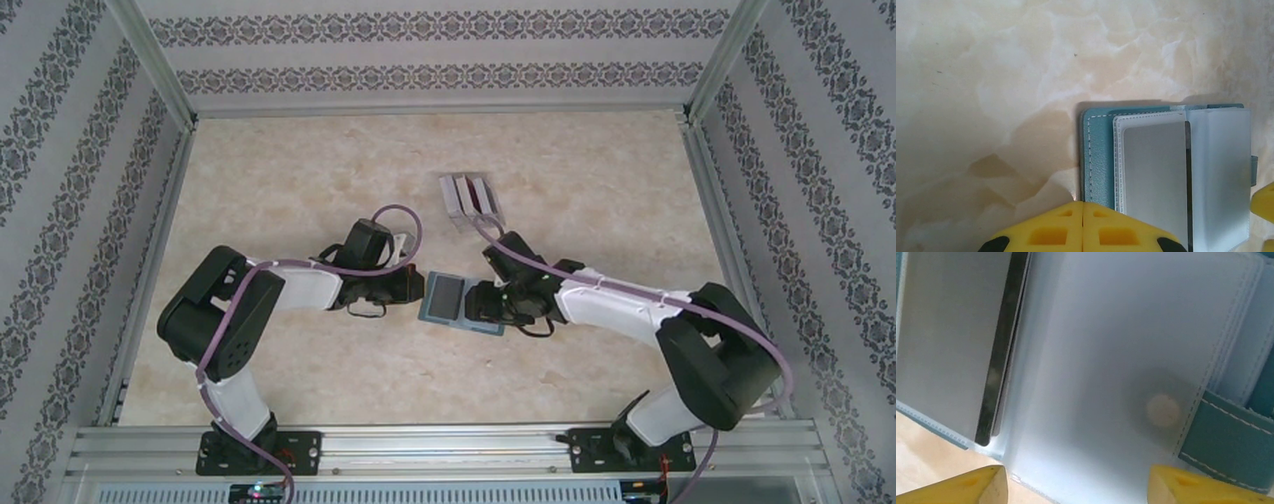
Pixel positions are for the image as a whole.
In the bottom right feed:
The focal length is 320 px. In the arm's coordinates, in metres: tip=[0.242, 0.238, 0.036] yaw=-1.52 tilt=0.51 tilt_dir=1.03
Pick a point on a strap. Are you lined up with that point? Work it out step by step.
Strap: at (1240, 442)
Spot straight below the gripper: (1098, 456)
Error right in the image ≈ 0.042 m
Error up in the image ≈ 0.014 m
Image right, in the arm's axes = (cos(yaw), sin(yaw)) = (cos(-1.52), sin(-1.52)) = (0.051, -0.999)
Image up, in the arm's axes = (-sin(yaw), cos(yaw)) = (0.999, 0.051)
Move = error right × image right + error up × image up = 0.042 × (0.051, -0.999) + 0.014 × (0.999, 0.051) = (0.016, -0.041) m
Target = tip + move = (0.242, 0.238) + (0.016, -0.041) = (0.258, 0.197) m
Length of the move = √(0.016² + (-0.041)²) = 0.044 m
Lined up (within 0.02 m)? 0.044 ≥ 0.02, so no
